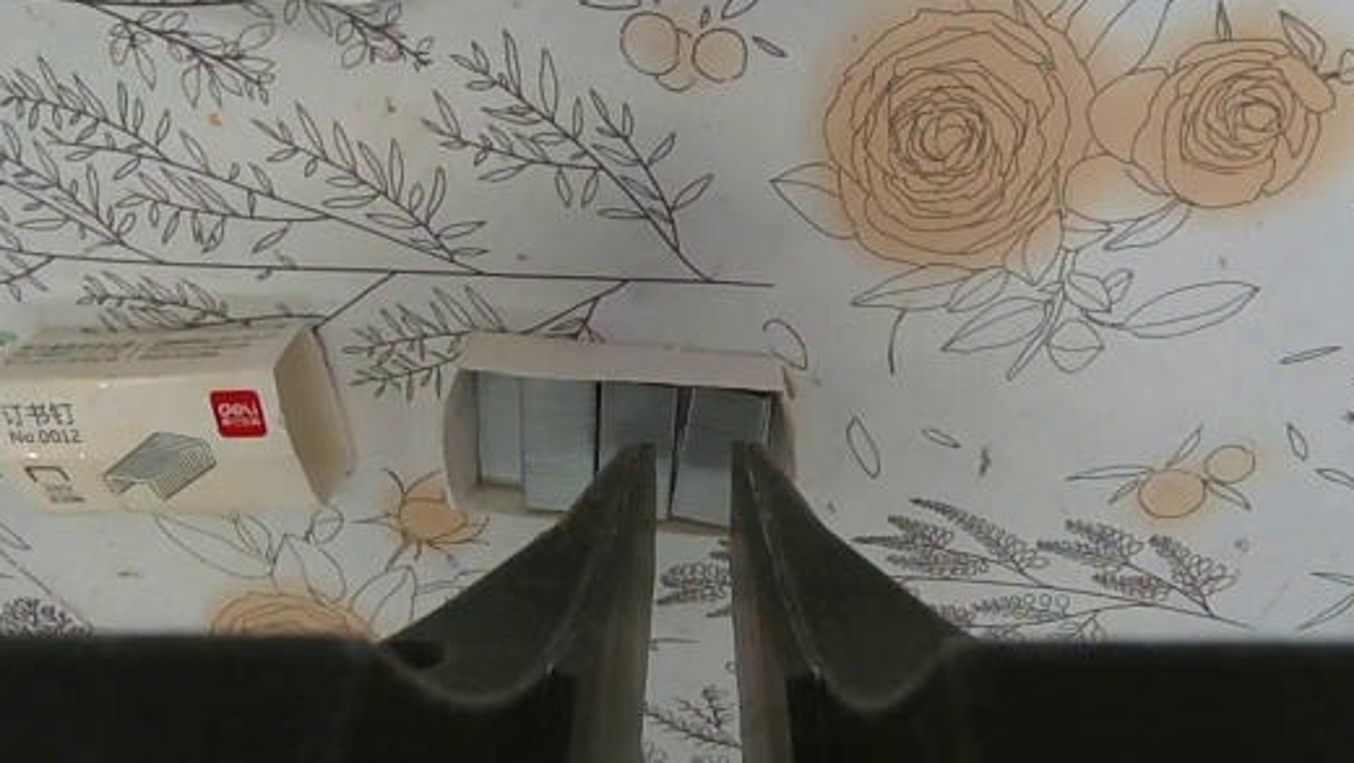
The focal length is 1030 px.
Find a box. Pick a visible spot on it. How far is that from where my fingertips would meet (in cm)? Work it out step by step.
Where the fingertips would meet: at (691, 469), depth ≈ 14.9 cm
Box: at (217, 423), depth ≈ 16.7 cm
Ahead = object depth - fingertip depth = 16.7 - 14.9 = 1.8 cm
Right of the fingertips ≈ -7.8 cm
Down from the fingertips ≈ -0.5 cm
Total distance = √(ahead² + right² + down²) = √(1.8² + (-7.8)² + (-0.5)²) = 8.0 cm
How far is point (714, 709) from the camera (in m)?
0.21
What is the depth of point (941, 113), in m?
0.15
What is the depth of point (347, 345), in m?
0.18
